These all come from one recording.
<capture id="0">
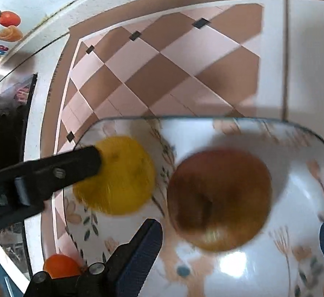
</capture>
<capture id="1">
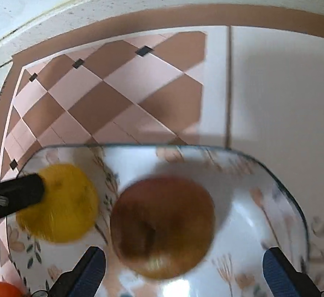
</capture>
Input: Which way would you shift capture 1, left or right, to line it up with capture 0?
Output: Right.
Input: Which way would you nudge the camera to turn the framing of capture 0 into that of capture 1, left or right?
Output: Right.
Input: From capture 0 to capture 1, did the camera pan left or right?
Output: Right.
